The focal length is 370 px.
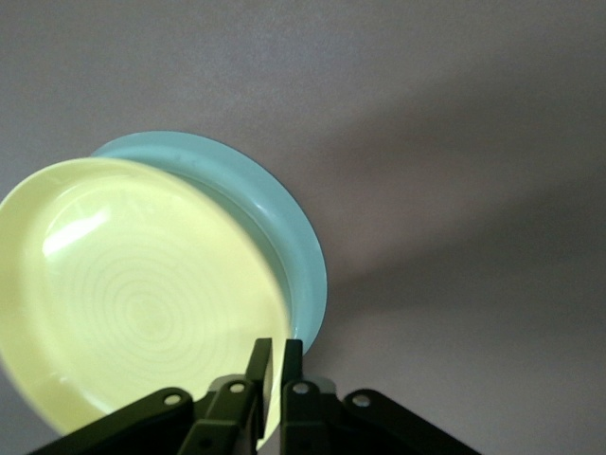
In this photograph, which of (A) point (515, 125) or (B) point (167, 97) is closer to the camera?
(A) point (515, 125)

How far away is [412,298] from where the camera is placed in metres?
0.21

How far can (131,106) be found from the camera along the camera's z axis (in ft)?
0.66

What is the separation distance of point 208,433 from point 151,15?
191mm

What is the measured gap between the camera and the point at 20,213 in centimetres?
19.0

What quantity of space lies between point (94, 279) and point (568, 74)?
25.7 cm

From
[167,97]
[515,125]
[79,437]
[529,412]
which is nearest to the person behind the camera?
[79,437]

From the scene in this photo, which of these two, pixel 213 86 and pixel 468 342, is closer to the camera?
pixel 213 86

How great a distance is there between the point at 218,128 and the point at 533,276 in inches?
7.27

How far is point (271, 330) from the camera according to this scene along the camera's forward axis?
7.44 inches

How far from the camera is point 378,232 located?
0.20m

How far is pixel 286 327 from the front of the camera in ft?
0.62

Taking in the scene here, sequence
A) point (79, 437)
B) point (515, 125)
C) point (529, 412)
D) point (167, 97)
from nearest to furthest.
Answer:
point (79, 437) → point (515, 125) → point (167, 97) → point (529, 412)

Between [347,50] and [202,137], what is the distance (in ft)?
0.29

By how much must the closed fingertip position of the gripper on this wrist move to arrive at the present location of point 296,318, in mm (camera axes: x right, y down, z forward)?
(6, -7, 50)

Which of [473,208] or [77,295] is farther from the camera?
[77,295]

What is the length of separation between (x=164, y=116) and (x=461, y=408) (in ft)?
0.81

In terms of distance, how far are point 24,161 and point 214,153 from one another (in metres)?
0.13

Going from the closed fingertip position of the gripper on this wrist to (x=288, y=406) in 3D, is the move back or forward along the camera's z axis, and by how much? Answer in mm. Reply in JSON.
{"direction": "back", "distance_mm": 55}

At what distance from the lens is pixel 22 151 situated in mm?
224

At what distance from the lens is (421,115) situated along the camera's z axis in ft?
0.58

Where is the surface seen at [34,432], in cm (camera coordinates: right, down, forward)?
(-23.5, 17.7, 31.6)

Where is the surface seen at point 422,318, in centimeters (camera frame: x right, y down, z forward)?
(6.8, 5.2, 21.2)

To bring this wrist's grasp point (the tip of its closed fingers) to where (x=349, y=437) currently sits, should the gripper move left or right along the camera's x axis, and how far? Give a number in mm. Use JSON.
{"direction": "right", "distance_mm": 24}

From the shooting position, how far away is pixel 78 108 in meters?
0.21

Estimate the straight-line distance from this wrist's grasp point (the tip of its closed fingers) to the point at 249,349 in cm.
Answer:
3.6

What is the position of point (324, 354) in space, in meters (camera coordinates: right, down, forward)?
(0.012, 0.079, 0.233)
